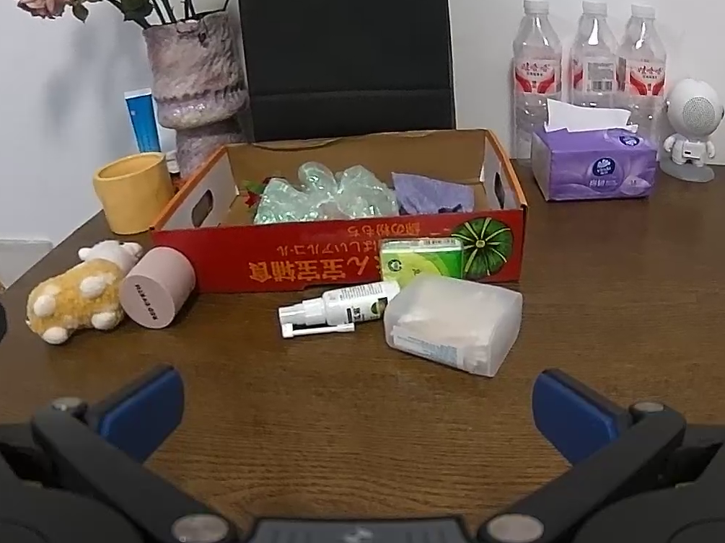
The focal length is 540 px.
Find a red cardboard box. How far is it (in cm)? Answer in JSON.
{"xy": [288, 266], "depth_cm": 46.1}
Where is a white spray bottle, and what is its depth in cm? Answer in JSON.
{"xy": [335, 306], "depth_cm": 41.1}
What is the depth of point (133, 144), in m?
0.865
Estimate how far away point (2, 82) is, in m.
0.860
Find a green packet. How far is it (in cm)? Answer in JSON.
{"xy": [421, 260], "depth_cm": 42.4}
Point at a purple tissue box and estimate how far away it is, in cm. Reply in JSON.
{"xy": [594, 172], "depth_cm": 56.1}
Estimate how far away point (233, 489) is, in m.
0.287
